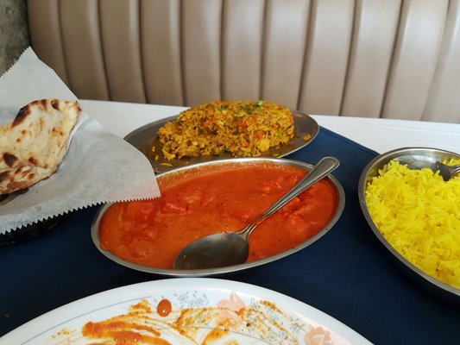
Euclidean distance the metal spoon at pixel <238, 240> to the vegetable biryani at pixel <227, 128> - 24 cm
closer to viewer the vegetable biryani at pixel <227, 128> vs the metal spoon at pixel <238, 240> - The metal spoon
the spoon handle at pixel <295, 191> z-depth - 57 cm
